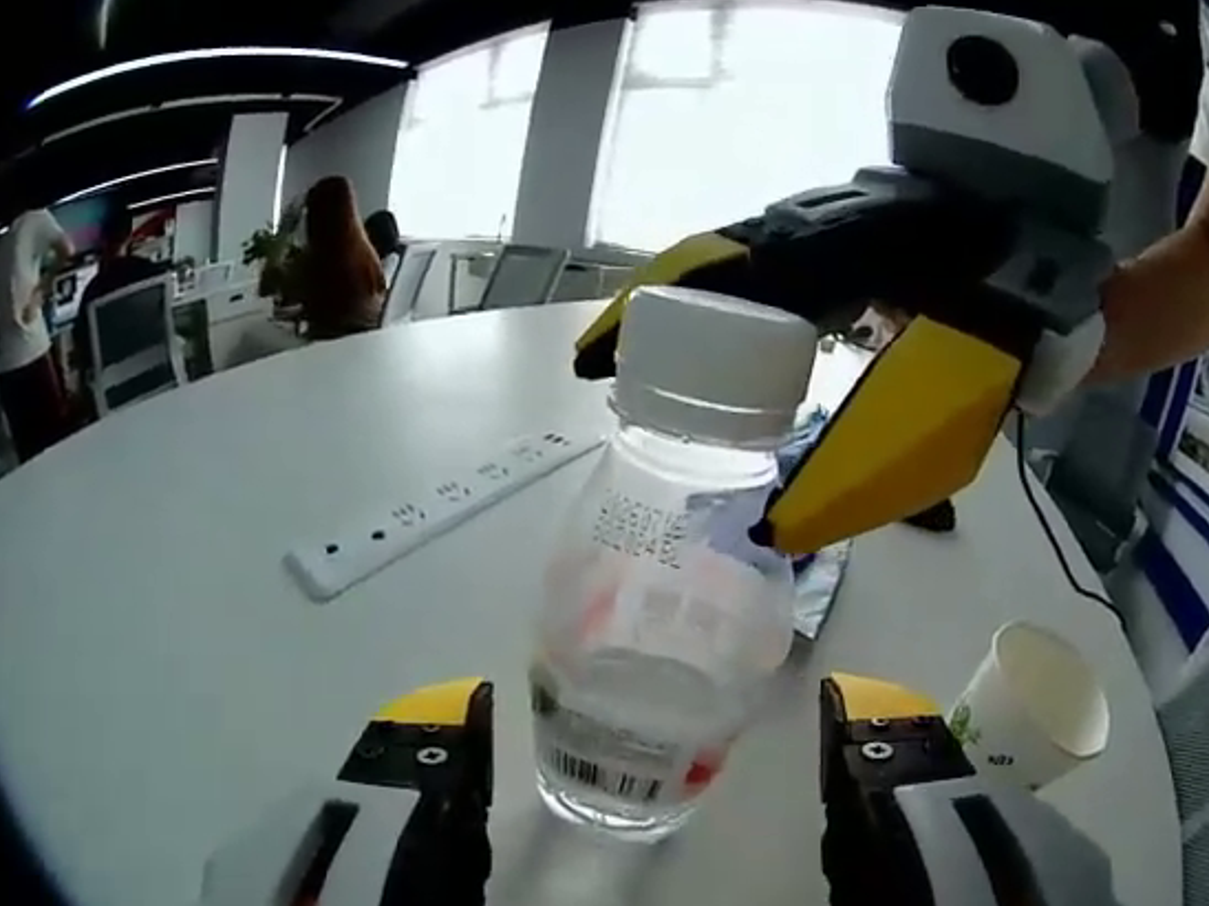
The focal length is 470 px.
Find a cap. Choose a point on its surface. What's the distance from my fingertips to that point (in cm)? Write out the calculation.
Where the fingertips would meet: pixel (647, 658), depth ~ 12.4 cm
Cap: pixel (715, 362), depth ~ 6.5 cm
Ahead = object depth - fingertip depth = 6.5 - 12.4 = -5.9 cm
Right of the fingertips ~ 1.1 cm
Down from the fingertips ~ -6.7 cm
Distance = sqrt(ahead**2 + right**2 + down**2) = sqrt((-5.9)**2 + 1.1**2 + (-6.7)**2) = 9.0 cm
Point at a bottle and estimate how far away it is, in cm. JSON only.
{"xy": [656, 594], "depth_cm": 7.4}
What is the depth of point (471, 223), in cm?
297.0
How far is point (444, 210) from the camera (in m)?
3.027
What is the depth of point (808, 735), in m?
0.190
